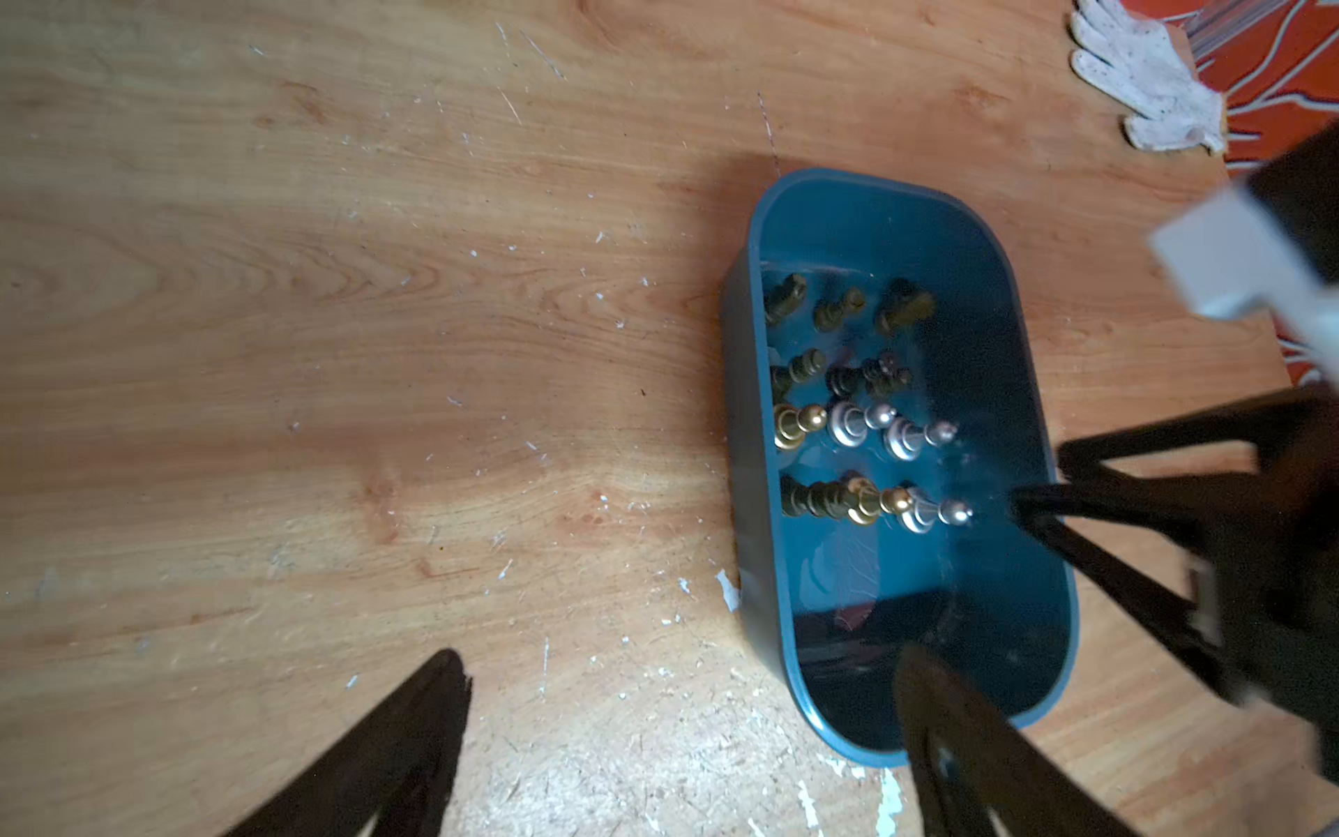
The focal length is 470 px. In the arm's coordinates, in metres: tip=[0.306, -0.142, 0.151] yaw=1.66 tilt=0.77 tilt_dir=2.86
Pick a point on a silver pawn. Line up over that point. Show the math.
Silver pawn: at (909, 437)
Where the gripper would land: (580, 590)
Gap right in the picture ≈ 0.184 m
Gap up in the picture ≈ 0.075 m
Picture right, in the arm's axes = (cos(yaw), sin(yaw)) = (cos(1.66), sin(1.66)) = (-0.089, 0.996)
Picture up, in the arm's axes = (-sin(yaw), cos(yaw)) = (-0.996, -0.089)
Move = gap right * picture right + gap up * picture up = 0.184 * (-0.089, 0.996) + 0.075 * (-0.996, -0.089) = (-0.091, 0.177) m
Goal = tip + move = (0.306, -0.142) + (-0.091, 0.177) = (0.215, 0.035) m
Distance to move = sqrt((-0.091)^2 + 0.177^2) = 0.199 m
Already lined up (within 0.02 m)? 0.199 >= 0.02, so no
